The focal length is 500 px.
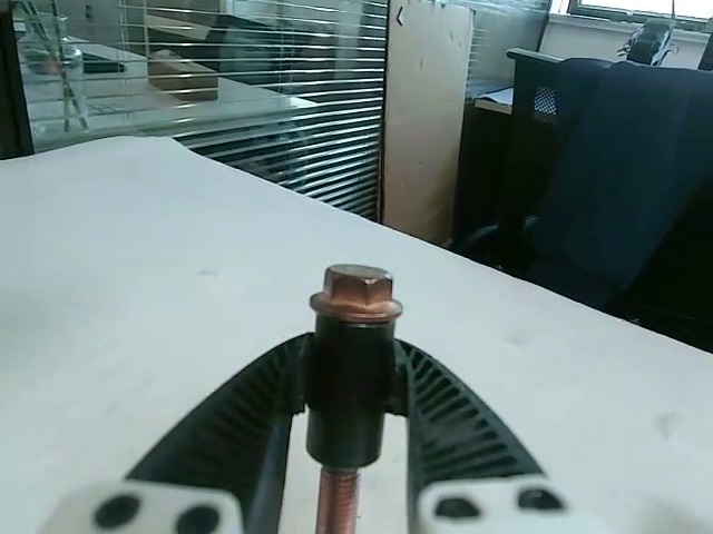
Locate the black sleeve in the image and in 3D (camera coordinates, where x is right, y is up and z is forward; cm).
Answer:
(349,389), at (-0.4, -2.9, 12.0)

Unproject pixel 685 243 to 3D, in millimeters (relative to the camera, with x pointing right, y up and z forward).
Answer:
(367, 28, 582)

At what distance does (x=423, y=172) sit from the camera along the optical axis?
1.846 m

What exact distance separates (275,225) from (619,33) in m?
3.078

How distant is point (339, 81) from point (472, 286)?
103.5 centimetres

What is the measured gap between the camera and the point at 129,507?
0.072 meters

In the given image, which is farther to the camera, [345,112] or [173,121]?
[345,112]

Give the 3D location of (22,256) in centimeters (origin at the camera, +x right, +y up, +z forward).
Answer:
(-27.1, 0.9, 39.6)

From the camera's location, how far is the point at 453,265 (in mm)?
483

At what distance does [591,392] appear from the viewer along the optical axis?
34.0 centimetres

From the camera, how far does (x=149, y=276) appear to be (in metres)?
0.389

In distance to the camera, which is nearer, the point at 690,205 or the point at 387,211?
the point at 690,205

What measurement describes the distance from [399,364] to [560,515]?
0.181 feet

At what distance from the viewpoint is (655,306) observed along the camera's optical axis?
0.674 metres

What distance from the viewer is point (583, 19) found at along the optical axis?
296.3cm

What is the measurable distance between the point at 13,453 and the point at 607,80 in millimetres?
565

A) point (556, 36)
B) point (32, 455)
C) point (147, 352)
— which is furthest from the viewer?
point (556, 36)

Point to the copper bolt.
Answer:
[357, 290]

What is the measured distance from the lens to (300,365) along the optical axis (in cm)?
11.8
